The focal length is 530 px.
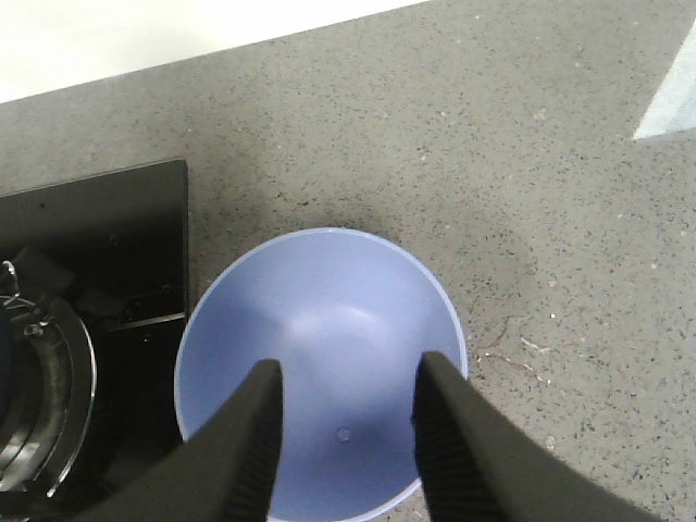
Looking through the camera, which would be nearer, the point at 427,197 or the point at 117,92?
the point at 427,197

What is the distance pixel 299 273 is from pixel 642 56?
304 mm

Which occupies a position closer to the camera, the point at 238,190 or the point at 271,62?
the point at 238,190

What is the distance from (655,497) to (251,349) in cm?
23.5

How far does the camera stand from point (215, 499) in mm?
66

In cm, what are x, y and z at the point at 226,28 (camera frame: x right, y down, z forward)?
(-10.7, -18.9, 45.8)

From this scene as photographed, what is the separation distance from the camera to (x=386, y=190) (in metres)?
0.388

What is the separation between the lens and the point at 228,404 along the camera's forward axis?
0.092 meters

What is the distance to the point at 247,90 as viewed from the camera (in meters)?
0.449

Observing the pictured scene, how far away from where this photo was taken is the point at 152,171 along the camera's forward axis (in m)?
0.423

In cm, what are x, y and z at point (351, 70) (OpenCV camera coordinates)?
(0.0, -14.8, 44.0)

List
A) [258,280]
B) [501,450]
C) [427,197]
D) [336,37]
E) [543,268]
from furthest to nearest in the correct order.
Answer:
[336,37], [427,197], [543,268], [258,280], [501,450]

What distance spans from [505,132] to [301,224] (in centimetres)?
16.4

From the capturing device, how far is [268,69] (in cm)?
45.5

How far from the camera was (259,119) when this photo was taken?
1.426ft

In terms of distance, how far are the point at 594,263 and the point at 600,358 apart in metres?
0.060

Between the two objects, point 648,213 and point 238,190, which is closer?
point 648,213

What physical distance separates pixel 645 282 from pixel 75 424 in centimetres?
36.7

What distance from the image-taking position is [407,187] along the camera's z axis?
38.6 centimetres

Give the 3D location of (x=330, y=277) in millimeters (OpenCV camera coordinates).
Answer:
(-14, 17, 327)

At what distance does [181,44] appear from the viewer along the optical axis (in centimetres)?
46.3

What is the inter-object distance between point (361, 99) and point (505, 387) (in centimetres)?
24.4

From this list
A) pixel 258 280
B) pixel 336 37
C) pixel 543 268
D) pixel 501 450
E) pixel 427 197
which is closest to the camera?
pixel 501 450
